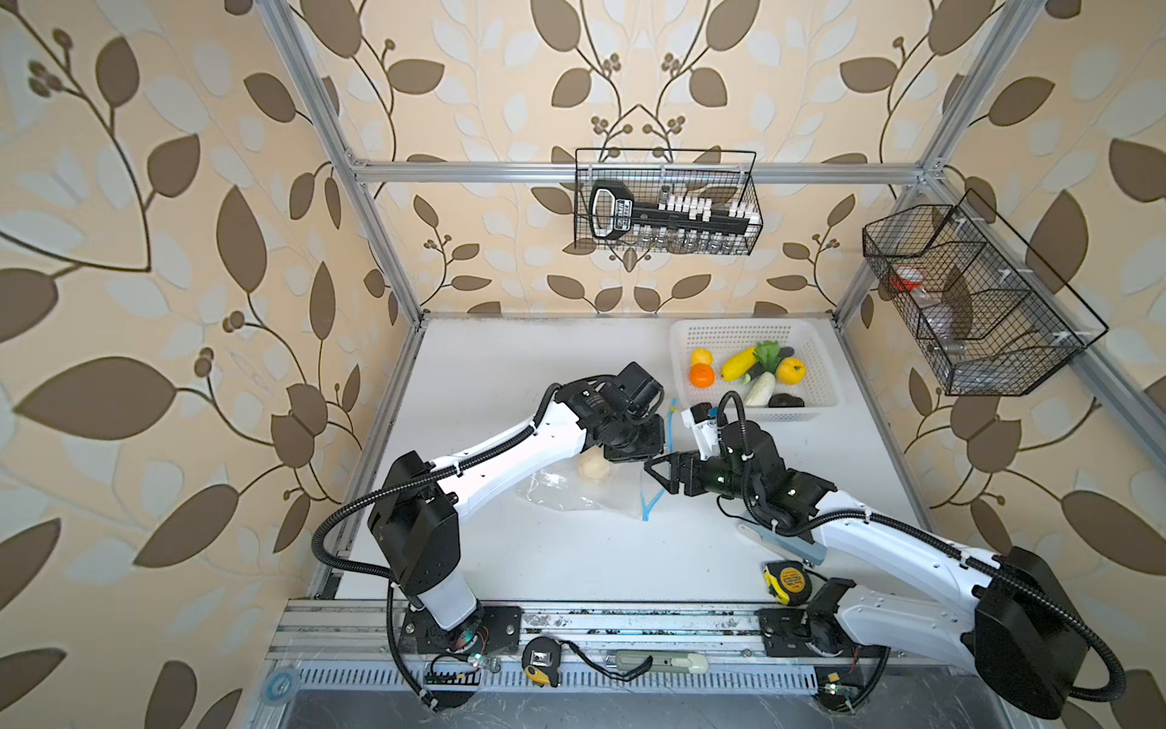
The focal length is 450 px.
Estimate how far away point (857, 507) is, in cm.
55.3
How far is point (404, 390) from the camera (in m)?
1.10
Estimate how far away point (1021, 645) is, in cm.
39.7
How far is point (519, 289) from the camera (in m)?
1.20
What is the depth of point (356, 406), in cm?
99.2
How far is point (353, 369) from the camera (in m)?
0.99
